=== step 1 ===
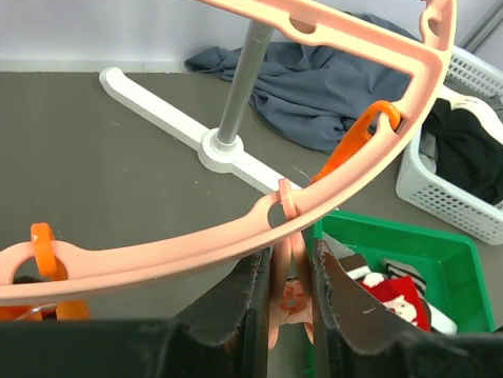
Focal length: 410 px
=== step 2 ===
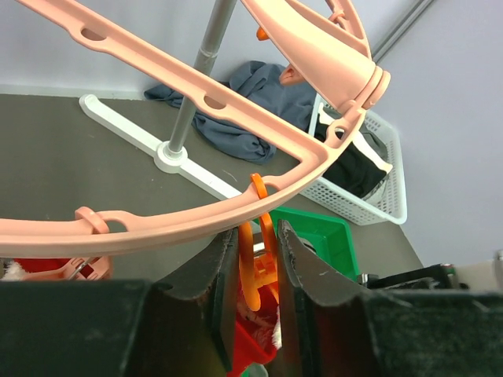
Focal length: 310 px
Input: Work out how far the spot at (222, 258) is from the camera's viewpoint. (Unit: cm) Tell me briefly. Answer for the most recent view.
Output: 9.7 cm.
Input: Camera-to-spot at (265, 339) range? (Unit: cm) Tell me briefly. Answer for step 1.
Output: Maybe 9.8 cm.
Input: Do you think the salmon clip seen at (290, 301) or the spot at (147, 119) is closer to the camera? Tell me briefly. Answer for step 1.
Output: Going with the salmon clip seen at (290, 301).
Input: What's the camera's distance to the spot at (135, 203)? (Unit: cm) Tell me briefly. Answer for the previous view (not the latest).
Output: Depth: 51.0 cm.
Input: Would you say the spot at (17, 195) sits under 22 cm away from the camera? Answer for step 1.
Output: no
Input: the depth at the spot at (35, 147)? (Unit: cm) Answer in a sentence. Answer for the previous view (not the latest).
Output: That's 51.3 cm.
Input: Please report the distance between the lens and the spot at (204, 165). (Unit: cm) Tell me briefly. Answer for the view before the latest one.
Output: 56.3 cm from the camera.
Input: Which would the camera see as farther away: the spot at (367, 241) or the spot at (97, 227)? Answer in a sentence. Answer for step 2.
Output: The spot at (367, 241) is further away.
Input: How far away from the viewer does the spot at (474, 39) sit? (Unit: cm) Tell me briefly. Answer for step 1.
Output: Close to 81.6 cm.
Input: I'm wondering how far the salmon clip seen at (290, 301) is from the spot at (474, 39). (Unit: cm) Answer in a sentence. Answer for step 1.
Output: I'd say 89.2 cm.
